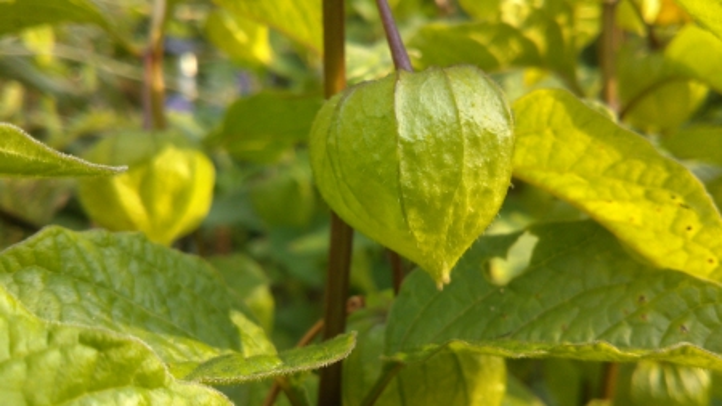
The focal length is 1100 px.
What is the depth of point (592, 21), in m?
0.37
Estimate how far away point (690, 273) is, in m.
0.22
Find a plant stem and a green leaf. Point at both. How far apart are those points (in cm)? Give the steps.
Plant stem: at (397, 270), depth ≈ 26.2 cm
Green leaf: at (271, 363), depth ≈ 19.5 cm
Gap in the image plane ≈ 2.8 cm
Depth gap = 26.2 - 19.5 = 6.7 cm
Distance = sqrt(gap in the image plane^2 + depth gap^2) = sqrt(2.8^2 + 6.7^2) = 7.3 cm
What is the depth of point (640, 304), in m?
0.22
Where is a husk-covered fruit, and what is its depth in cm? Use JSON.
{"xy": [417, 161], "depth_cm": 19.5}
